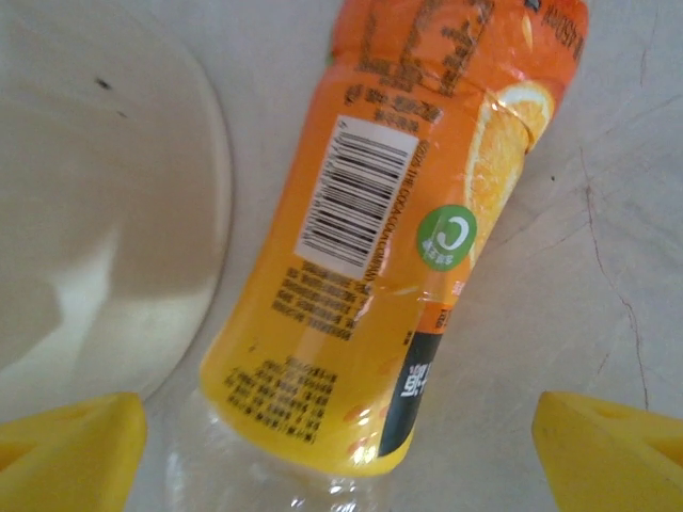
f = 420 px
Q1. In this photo, does the bottle at pixel (395, 235) lie less than 20 cm from the point the shot was taken from?
a) Yes
b) No
A1. a

Q2. Pixel (368, 230) — depth?
a) 86.1 cm
b) 40.7 cm
c) 9.1 cm
d) 19.3 cm
A2. c

Q3. Say the depth of pixel (365, 168).
a) 2.6 cm
b) 4.9 cm
c) 9.2 cm
A3. c

Q4. Camera distance of pixel (589, 179)?
a) 12.8 cm
b) 7.2 cm
A4. a

Q5. Compared with pixel (391, 40), is pixel (533, 383) farther from the camera?
a) Yes
b) No
A5. a

Q6. How far is the bottle at pixel (395, 235) from pixel (365, 168) (centimeters)?
A6. 1.6 cm

Q7. Find out if pixel (574, 245) is farther than 5.8 cm from the camera
a) Yes
b) No
A7. a

